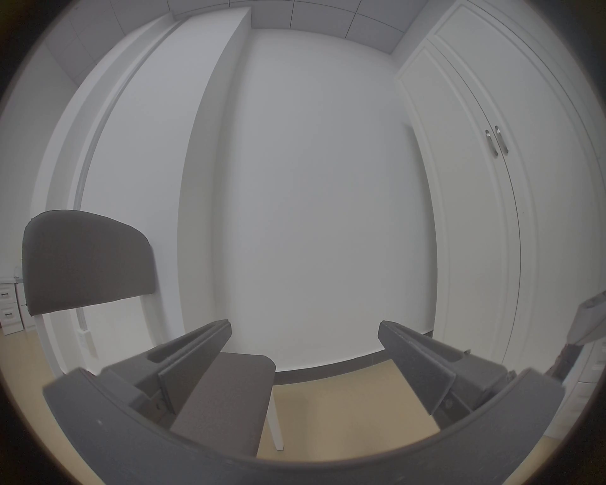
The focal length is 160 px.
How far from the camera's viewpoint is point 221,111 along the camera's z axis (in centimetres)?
69.0

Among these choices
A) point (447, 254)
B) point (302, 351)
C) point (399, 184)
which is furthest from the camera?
point (399, 184)

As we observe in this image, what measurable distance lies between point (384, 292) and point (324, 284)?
36.0 centimetres

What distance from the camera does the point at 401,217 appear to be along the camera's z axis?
873 millimetres

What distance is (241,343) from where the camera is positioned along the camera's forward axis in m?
0.684

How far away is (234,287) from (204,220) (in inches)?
12.70

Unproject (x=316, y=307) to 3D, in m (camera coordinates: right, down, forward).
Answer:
(0.065, 0.310, 0.756)

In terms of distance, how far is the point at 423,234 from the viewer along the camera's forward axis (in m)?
0.897

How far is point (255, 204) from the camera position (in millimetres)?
735

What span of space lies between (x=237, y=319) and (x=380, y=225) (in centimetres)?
87.2

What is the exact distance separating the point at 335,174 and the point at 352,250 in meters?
0.410

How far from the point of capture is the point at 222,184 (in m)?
0.713

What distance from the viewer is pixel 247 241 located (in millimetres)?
720

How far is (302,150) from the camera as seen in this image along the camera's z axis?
0.791 m

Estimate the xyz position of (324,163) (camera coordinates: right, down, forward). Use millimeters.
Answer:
(112, -423, 807)

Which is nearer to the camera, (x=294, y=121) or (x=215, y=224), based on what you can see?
(x=215, y=224)

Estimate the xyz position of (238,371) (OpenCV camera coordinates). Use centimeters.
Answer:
(-14.4, 28.6, 29.2)

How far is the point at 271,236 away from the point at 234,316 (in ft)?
1.365

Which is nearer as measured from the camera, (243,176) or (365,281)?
(243,176)

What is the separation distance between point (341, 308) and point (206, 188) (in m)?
0.847

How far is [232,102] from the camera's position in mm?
740

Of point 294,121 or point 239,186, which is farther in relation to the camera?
point 294,121

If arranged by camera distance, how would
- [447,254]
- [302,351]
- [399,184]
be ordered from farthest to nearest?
[399,184]
[302,351]
[447,254]
